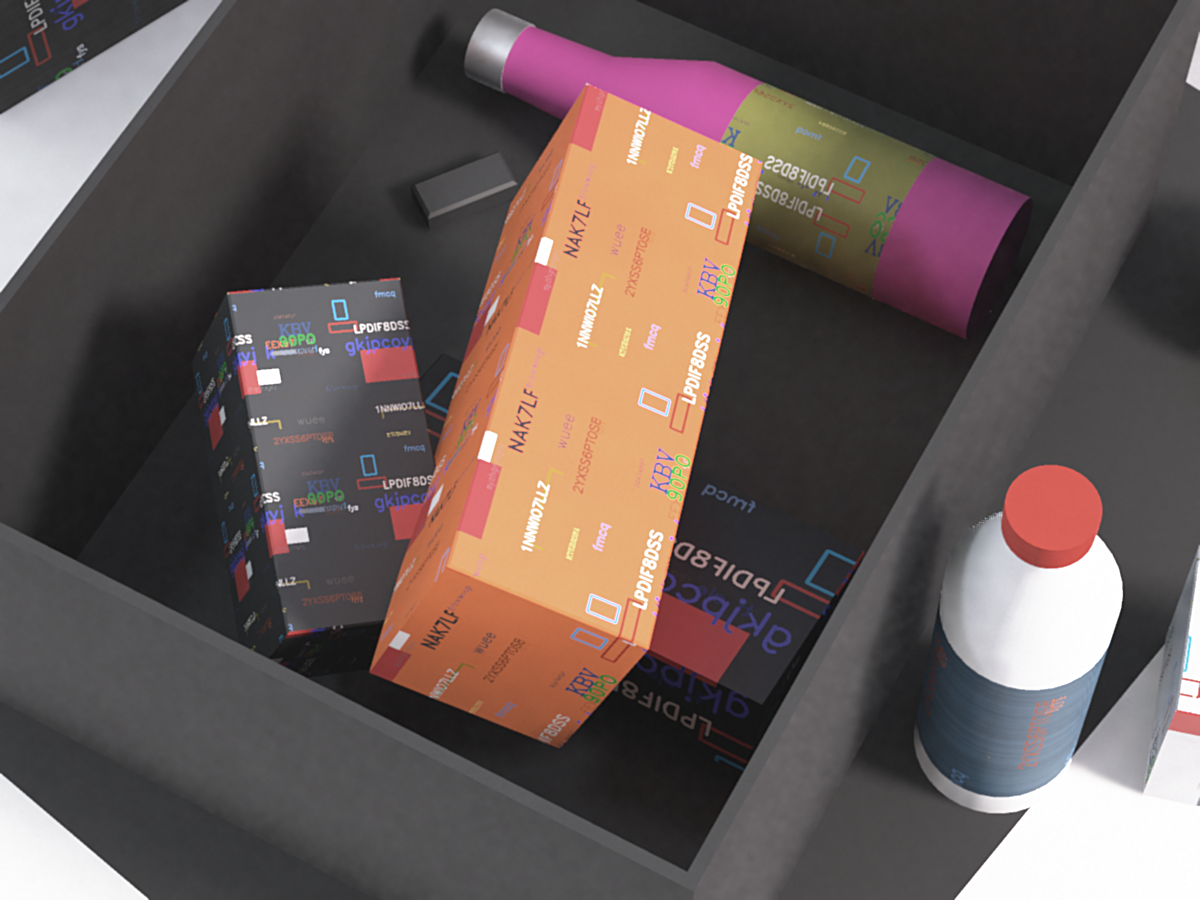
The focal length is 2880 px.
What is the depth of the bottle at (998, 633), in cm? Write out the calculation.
Real size ≈ 5.7 cm
Endpoints: (935, 620), (1104, 657)
Apparent size = √((1104 − 935)² + (657 − 620)²) = 173 px
Depth = focal length × real size / apparent size = 2880 × 5.7 / 173 = 94.9 cm
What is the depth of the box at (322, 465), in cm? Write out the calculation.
Real size ≈ 13.6 cm
Endpoints: (292, 287), (357, 670)
Apparent size = √((357 − 292)² + (670 − 287)²) = 388 px
Depth = focal length × real size / apparent size = 2880 × 13.6 / 388 = 100.9 cm
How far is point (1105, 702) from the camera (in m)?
1.061
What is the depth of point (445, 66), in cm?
120.3
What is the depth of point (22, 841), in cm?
104.1
